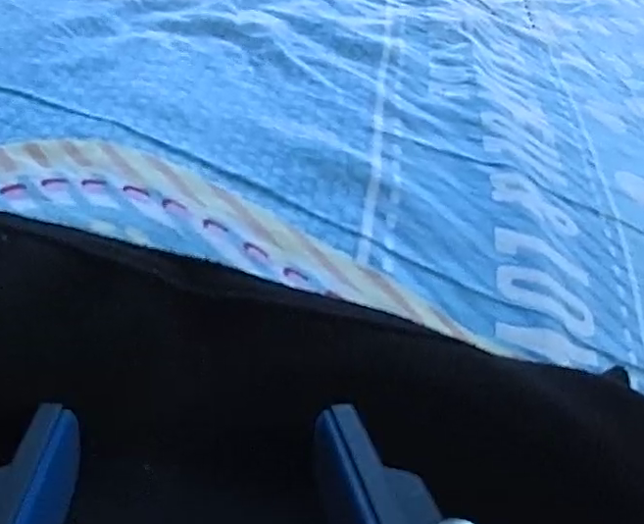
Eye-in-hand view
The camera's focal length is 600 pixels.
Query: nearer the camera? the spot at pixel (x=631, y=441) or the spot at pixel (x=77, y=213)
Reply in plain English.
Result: Of the spot at pixel (x=631, y=441) and the spot at pixel (x=77, y=213), nearest the camera position is the spot at pixel (x=631, y=441).
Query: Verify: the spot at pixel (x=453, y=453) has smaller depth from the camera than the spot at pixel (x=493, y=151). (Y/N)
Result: Y
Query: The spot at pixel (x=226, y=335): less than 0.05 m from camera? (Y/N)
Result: N
